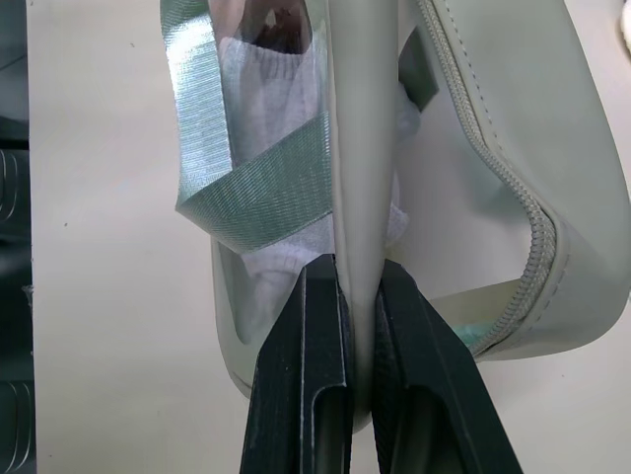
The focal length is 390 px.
Seen from the camera, the point at x=525, y=106 lies at a depth of 4 inches.
The camera sees the point at x=585, y=284 at a depth of 3 inches.
Of the two, the point at x=384, y=267 and the point at x=213, y=233, the farther is the point at x=213, y=233.
In the real scene, the point at x=525, y=106 and the point at x=213, y=233 are separated by 4 inches, point to point.
The point at x=335, y=73 lies at roughly 3 inches from the camera.
In camera coordinates, the point at x=371, y=292 has a depth of 3 inches.
